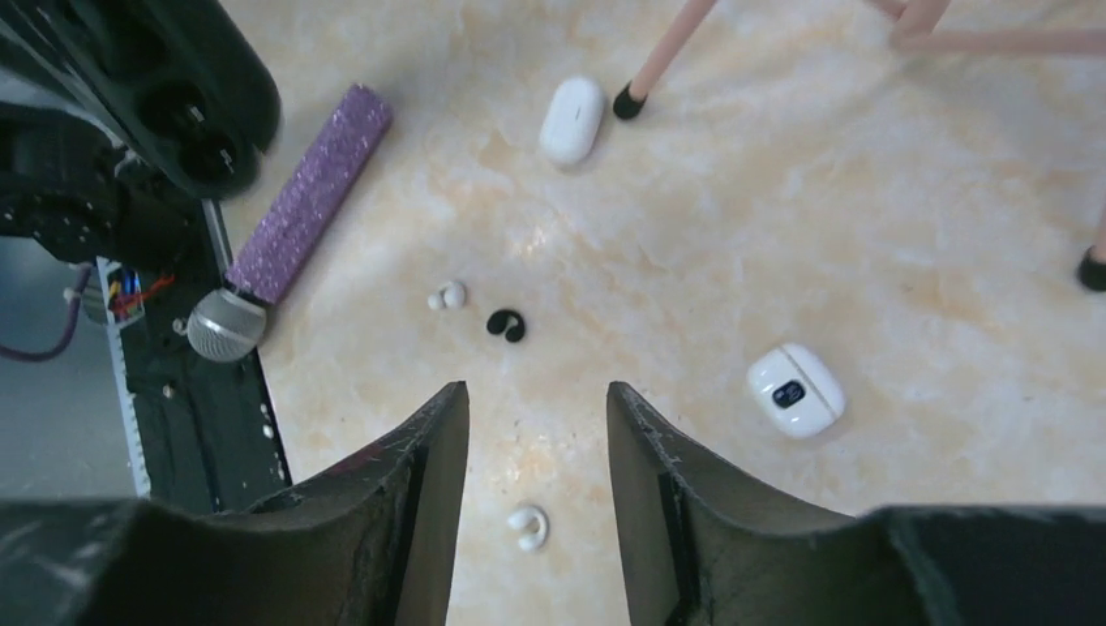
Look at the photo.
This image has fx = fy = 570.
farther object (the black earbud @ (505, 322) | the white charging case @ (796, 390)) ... The black earbud.
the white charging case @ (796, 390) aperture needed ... 4.3 cm.
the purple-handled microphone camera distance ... 41.3 cm.
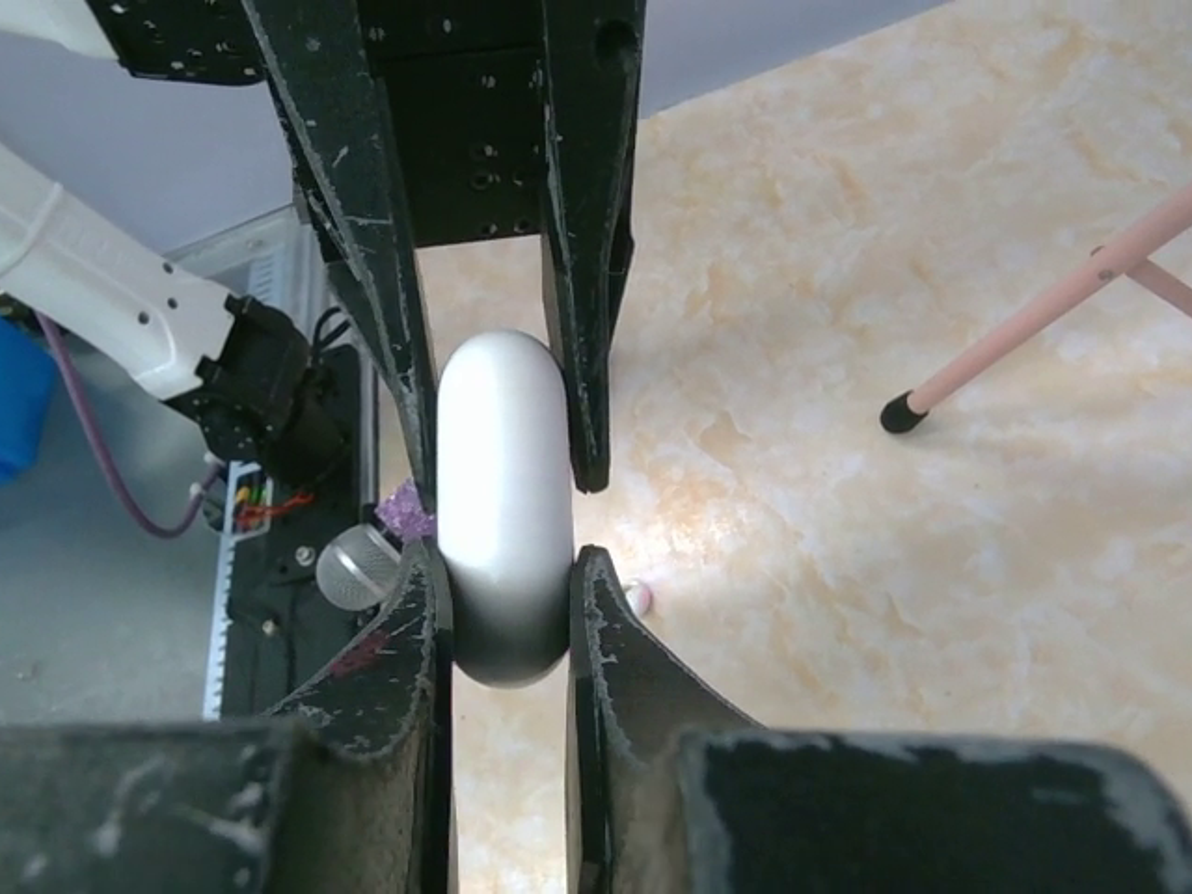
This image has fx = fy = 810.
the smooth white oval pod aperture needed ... 2.1 cm.
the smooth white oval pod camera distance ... 12.8 cm.
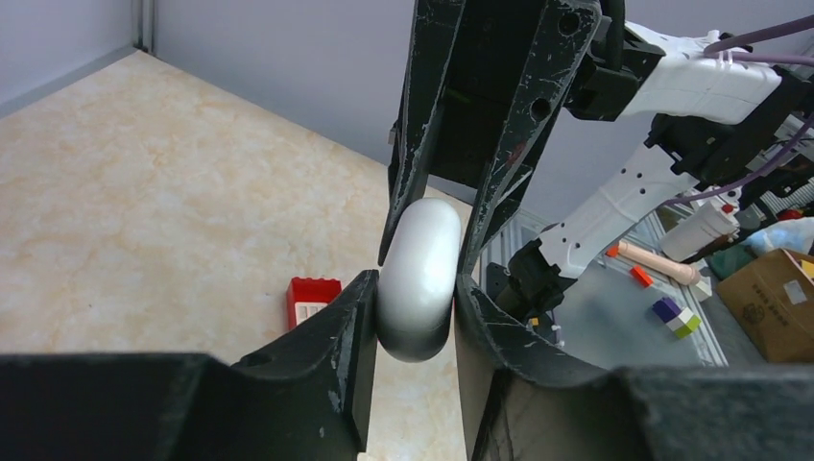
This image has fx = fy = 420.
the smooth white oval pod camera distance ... 12.2 cm.
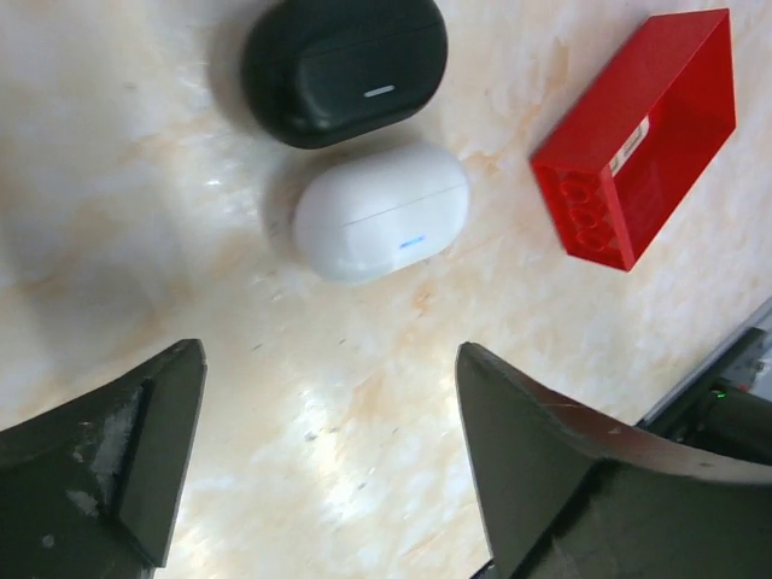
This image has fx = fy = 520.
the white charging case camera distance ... 16.0 cm.
